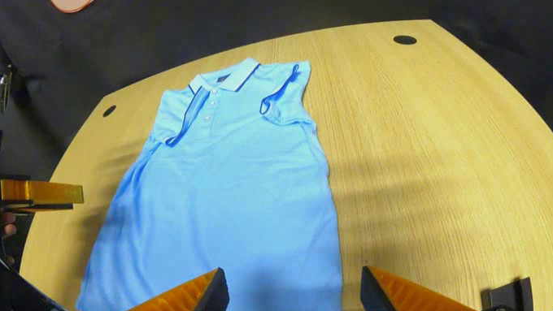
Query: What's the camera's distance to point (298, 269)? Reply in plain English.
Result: From the lens, point (298, 269) is about 24.4 centimetres away.
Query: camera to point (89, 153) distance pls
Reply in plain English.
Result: Relative to the camera, point (89, 153) sits at a depth of 52.0 centimetres.
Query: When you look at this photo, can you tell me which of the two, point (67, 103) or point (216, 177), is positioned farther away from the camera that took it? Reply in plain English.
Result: Of the pair point (67, 103) and point (216, 177), the one farther out is point (67, 103).
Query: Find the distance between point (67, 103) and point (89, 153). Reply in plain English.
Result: Point (67, 103) and point (89, 153) sit about 37.0 centimetres from each other.
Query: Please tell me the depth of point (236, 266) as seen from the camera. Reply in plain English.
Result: Relative to the camera, point (236, 266) sits at a depth of 26.2 centimetres.
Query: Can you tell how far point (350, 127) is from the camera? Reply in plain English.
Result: The distance between the lens and point (350, 127) is 34.8 centimetres.
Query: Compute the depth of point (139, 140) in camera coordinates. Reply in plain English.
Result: Point (139, 140) sits 47.8 centimetres from the camera.
